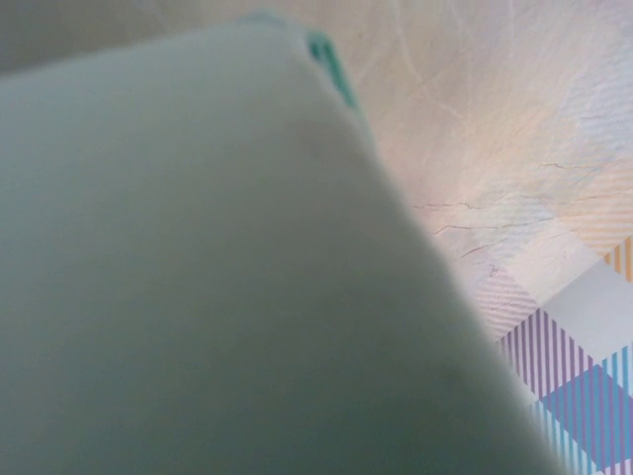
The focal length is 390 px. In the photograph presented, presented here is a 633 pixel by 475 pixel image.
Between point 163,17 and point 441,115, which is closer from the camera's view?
point 163,17

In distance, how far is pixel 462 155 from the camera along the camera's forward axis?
0.275 ft

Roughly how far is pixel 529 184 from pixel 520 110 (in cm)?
4.4

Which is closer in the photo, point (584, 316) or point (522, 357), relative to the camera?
point (584, 316)

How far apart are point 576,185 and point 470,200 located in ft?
0.24

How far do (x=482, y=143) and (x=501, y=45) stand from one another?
0.082 feet

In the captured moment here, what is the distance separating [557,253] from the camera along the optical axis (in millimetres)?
238

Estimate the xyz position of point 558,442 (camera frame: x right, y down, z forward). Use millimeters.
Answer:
(299, 247, 466)

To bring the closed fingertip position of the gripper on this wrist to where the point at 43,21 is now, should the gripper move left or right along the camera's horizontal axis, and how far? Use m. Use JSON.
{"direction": "left", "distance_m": 0.023}

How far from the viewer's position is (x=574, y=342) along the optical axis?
0.44 meters

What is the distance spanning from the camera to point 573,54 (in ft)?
0.25

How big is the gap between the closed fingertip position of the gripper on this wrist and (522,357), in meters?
0.49

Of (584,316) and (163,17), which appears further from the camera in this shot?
(584,316)

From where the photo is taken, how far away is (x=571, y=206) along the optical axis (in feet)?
0.55

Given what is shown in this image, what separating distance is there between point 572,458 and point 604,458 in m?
0.03

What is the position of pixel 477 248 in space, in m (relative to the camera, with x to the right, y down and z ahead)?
(0.060, 0.004, 0.142)

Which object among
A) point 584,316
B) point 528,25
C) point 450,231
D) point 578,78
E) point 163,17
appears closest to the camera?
point 163,17

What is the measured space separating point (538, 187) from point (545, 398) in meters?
0.46

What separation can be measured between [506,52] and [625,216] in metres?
0.27

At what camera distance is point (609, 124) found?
11.5cm

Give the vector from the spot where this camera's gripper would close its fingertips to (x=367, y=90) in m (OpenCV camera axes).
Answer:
(0.006, -0.056, -0.038)

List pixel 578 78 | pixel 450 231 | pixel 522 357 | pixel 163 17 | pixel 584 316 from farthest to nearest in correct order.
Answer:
1. pixel 522 357
2. pixel 584 316
3. pixel 450 231
4. pixel 578 78
5. pixel 163 17

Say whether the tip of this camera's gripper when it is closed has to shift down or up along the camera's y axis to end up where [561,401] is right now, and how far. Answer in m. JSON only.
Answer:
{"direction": "down", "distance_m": 0.159}

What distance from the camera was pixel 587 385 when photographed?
43.8 centimetres

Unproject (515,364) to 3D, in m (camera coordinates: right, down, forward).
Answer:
(0.263, 0.162, 0.497)

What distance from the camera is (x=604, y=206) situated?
203 millimetres

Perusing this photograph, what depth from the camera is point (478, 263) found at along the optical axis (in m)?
0.16
